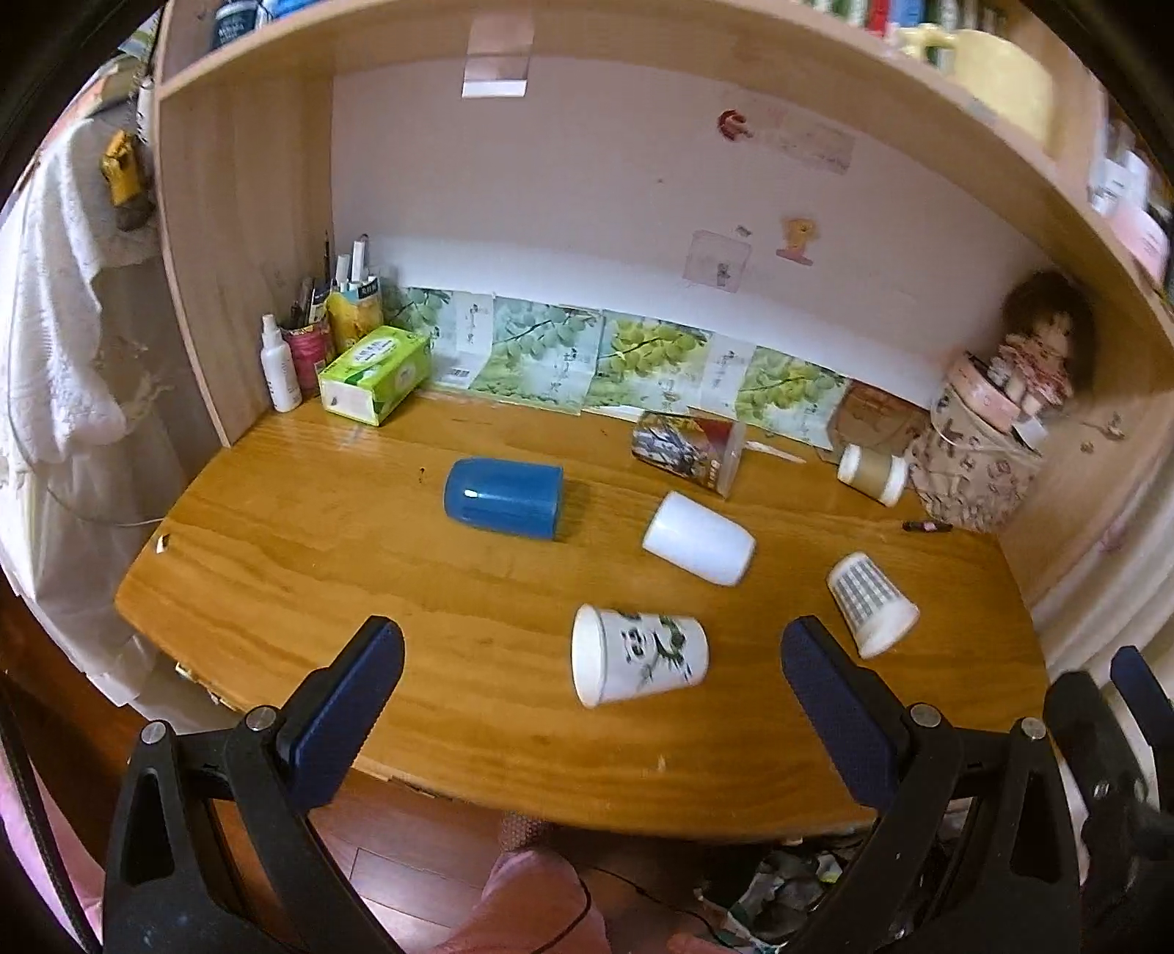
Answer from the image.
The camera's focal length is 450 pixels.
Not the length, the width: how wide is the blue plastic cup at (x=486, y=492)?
63mm
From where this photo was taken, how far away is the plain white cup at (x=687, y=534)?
371mm
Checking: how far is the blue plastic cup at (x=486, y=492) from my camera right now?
379mm
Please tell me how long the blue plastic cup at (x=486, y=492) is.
101mm
